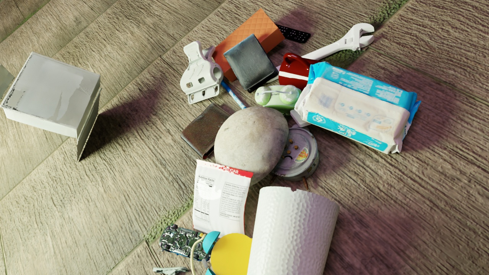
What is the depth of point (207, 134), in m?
0.804
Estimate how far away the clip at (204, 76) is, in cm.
87.5
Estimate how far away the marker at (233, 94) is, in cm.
86.0
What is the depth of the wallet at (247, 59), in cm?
82.5
